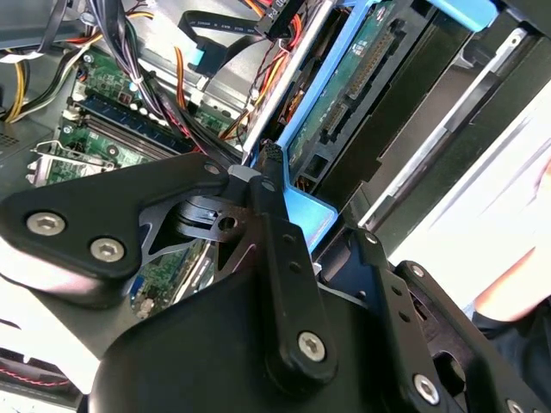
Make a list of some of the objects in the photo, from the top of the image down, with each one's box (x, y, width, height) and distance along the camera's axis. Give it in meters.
1. flat black cable: [36, 0, 32, 53]; 0.211 m
2. black cable bundle: [88, 0, 75, 116]; 0.221 m
3. flat black cable: [182, 10, 76, 26]; 0.178 m
4. flat black cable: [222, 36, 43, 31]; 0.262 m
5. black cable bundle: [151, 79, 90, 89]; 0.259 m

